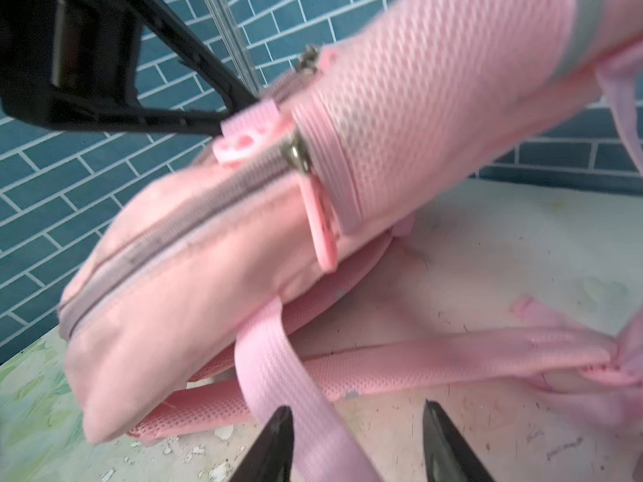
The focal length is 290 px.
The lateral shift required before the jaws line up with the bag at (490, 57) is 4.1 cm right.
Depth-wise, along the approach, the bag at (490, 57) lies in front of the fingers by 3.7 cm.
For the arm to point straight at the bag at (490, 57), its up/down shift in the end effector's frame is 9.6 cm up.
